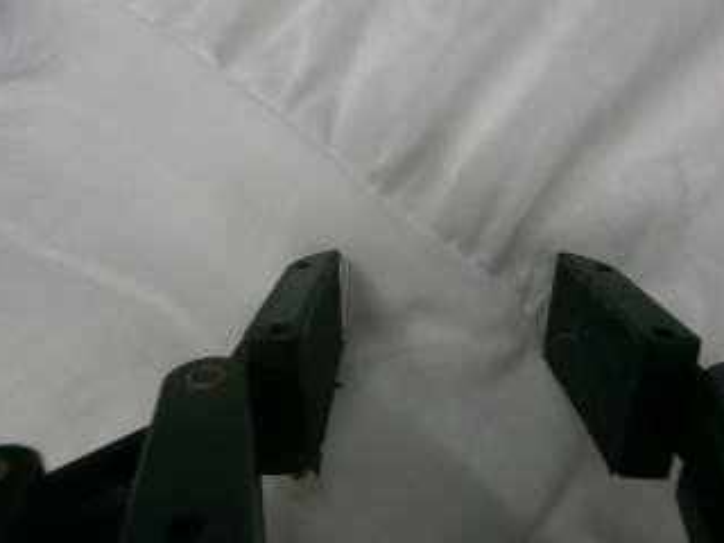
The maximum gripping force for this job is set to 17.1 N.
### Out of the white garment at column 600, row 125 and the surface at column 216, row 394, which is closer in?
Going with the surface at column 216, row 394.

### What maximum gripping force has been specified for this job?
The maximum gripping force specified is 17.1 N.

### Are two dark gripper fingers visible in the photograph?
Yes, two dark gripper fingers are visible.

### Relative to the camera, is the surface at column 78, row 145 farther off than the surface at column 528, row 279?
yes

### Give the depth of the surface at column 313, row 211 relative to the camera.
About 129 millimetres from the camera.

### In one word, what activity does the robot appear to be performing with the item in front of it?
Grasping

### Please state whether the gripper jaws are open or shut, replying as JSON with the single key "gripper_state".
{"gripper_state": "open"}

